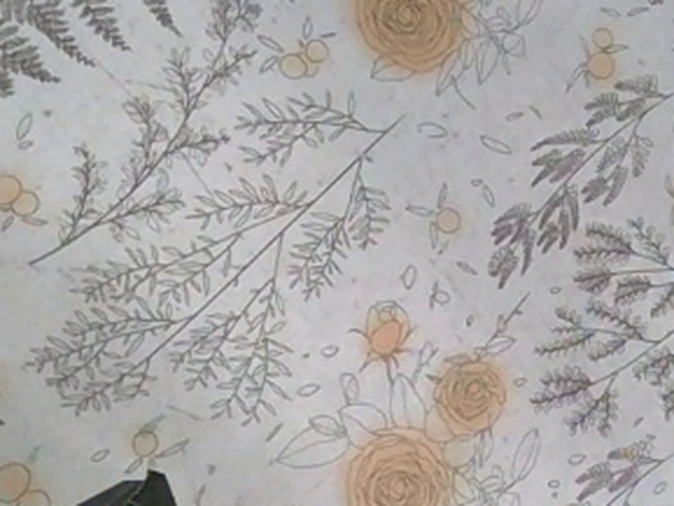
[request] I need to know if point (537,479) is closer than 20 cm to the camera. Yes or no?
[reply] No.
[request] If I'm looking through this camera, how far away is point (323,99) (centimeters)?
[reply] 37.0
[request] Is the separation between point (33,458) and the camera under 60 cm? Yes or no?
[reply] Yes.
[request] Guess how far point (546,334) is from the lens. Answer in centimeters.
[reply] 37.1
